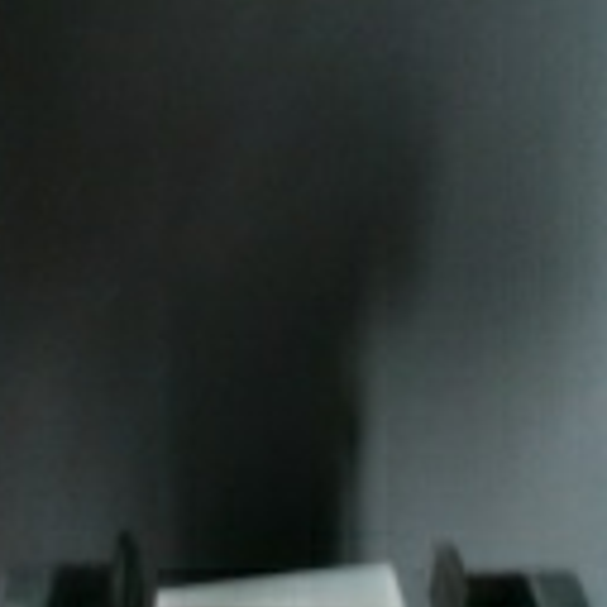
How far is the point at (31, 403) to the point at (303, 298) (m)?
0.037 m
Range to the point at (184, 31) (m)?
0.092 m
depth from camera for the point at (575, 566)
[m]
0.112 m
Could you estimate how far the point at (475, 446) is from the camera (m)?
0.107 m
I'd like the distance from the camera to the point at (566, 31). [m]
0.097 m
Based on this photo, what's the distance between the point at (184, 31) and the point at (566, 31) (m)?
0.048 m
